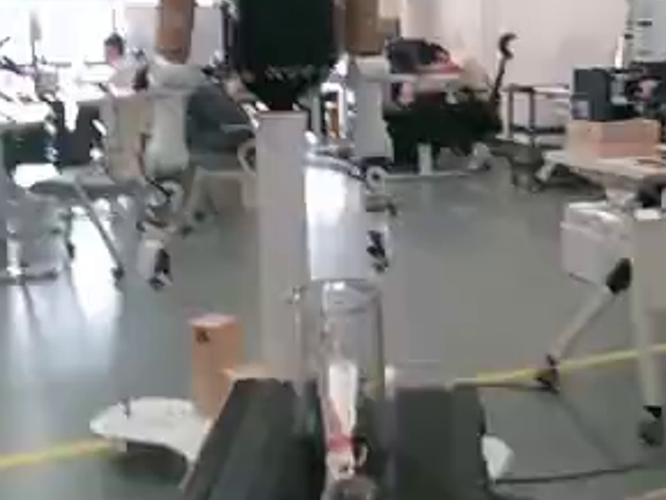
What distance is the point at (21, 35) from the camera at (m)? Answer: 6.693
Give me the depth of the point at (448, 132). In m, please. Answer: 6.678
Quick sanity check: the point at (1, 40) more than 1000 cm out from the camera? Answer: nope
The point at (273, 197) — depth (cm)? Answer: 213.0
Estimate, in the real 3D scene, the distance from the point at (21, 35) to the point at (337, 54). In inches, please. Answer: 208.7
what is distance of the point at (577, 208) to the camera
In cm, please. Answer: 392.7
